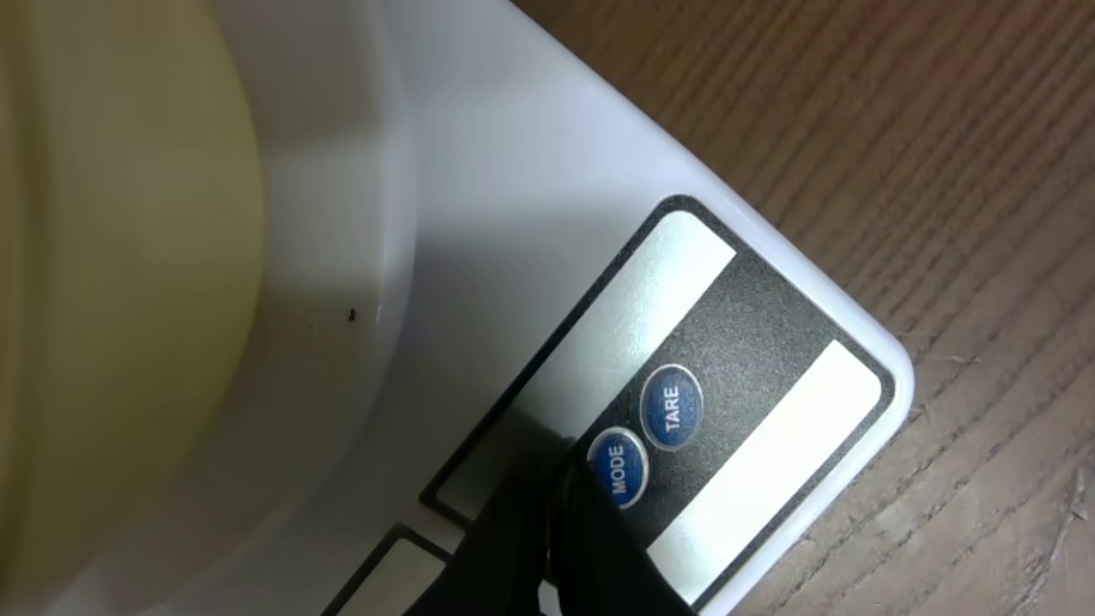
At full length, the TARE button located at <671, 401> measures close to 1.5 cm.
